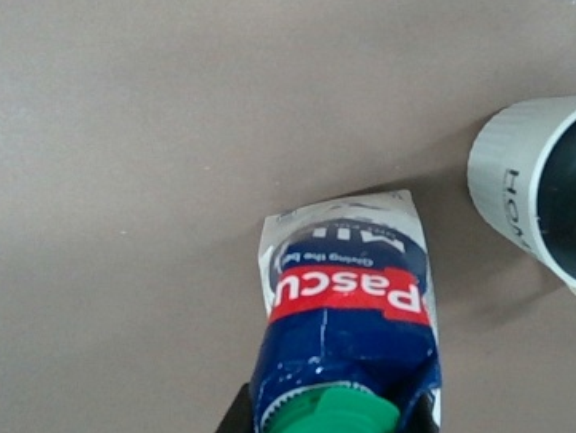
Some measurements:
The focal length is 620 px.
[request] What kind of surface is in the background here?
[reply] A plain brownish-grey surface
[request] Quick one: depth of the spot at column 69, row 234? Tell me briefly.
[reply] Roughly 13.0 in from the viewpoint.
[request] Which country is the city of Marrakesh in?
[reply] Marrakesh is in Morocco.
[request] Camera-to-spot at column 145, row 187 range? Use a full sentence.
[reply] The camera is 12.8 in from the spot at column 145, row 187.
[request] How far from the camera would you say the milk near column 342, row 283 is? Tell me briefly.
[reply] Approximately 6.5 in.
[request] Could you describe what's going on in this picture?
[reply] A blue and white Pascual carton with a green cap appears upside down near the bottom of the view, with dark gripper parts just visible on either side of it. To the right is a white cup with dark lettering, partly cut off by the edge of the photo. Both are seen against a plain brownish-grey surface.
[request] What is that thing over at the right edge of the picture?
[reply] A white cup with dark lettering
